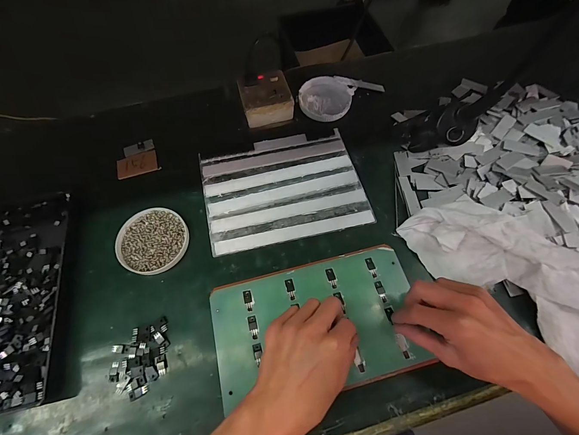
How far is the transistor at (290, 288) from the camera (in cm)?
34.6
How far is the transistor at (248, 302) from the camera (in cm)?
34.2
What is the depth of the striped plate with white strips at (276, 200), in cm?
43.5
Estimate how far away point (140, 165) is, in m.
0.463
